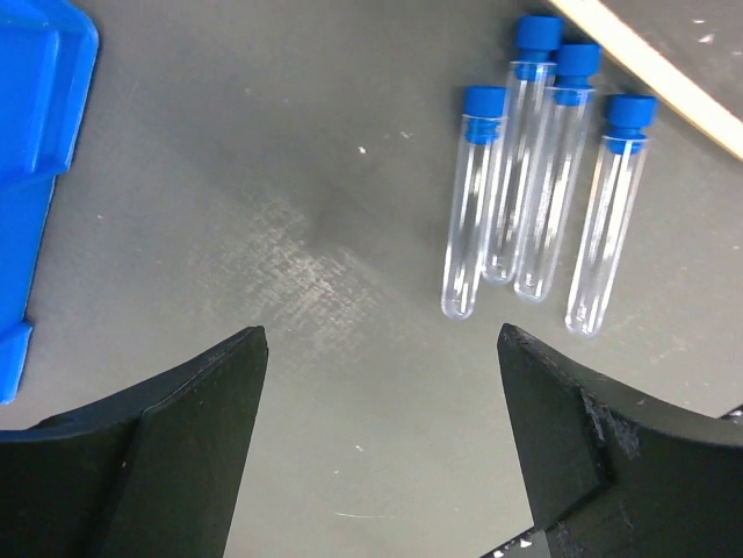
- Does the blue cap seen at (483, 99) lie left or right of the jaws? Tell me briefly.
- It's right for the blue cap seen at (483, 99).
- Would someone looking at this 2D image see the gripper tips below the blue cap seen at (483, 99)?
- Yes.
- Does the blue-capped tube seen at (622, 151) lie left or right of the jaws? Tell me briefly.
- It's right for the blue-capped tube seen at (622, 151).
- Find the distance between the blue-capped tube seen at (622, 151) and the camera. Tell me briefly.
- Approximately 145 mm.
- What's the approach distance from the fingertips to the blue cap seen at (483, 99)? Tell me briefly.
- About 53 mm, forward only.
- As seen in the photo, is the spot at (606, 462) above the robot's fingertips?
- No.
